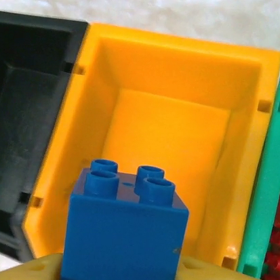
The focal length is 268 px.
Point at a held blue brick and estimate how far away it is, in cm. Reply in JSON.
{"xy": [123, 230], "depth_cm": 7.0}
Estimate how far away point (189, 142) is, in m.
0.225
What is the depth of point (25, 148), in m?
0.258
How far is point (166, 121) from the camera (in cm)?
23.2
